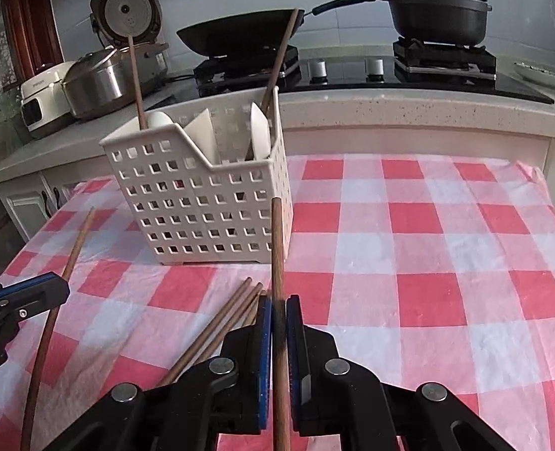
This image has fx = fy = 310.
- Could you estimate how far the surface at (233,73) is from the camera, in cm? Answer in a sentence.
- From where the picture was taken, the surface at (233,73) is about 63.6 cm away.
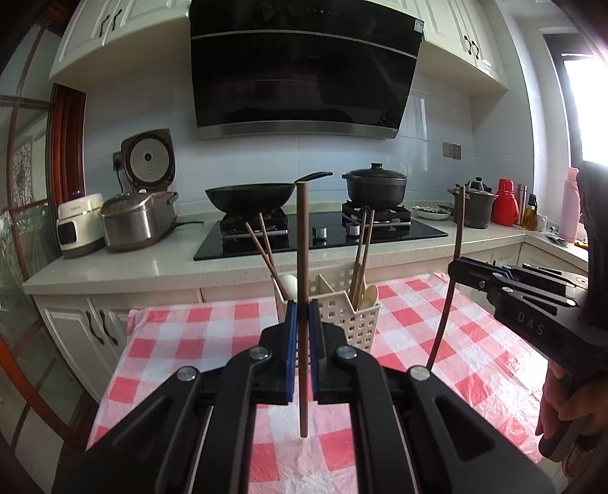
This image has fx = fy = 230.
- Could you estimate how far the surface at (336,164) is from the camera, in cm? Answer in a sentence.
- From where the picture was taken, the surface at (336,164) is about 107.9 cm away.
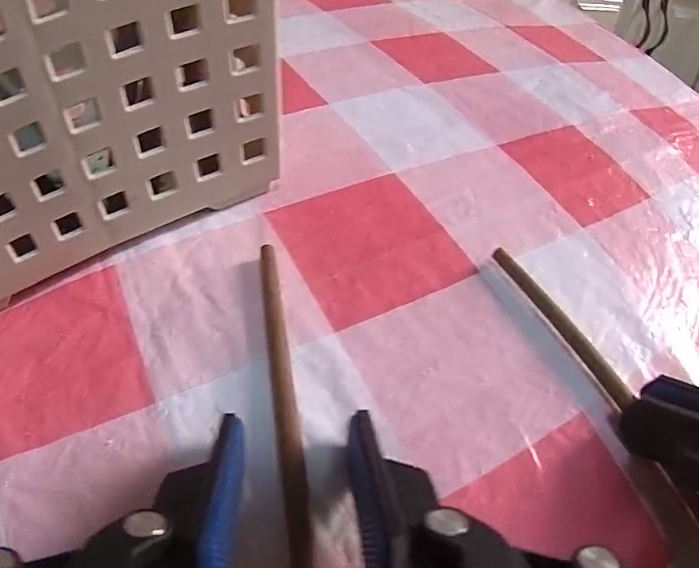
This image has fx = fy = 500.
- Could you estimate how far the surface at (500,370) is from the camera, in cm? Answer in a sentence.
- From where the picture was taken, the surface at (500,370) is about 14.8 cm away.
